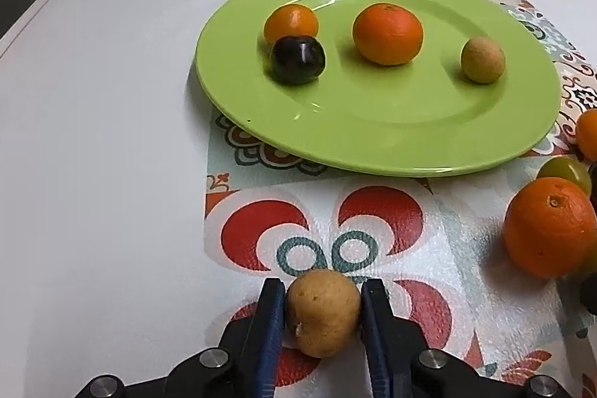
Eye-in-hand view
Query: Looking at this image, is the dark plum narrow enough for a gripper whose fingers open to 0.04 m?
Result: Yes
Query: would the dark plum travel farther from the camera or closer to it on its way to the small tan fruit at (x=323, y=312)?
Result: closer
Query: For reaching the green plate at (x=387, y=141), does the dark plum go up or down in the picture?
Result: down
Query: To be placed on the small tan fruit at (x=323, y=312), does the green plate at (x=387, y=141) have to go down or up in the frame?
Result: down
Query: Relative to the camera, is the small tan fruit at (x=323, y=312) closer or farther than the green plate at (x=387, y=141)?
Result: closer
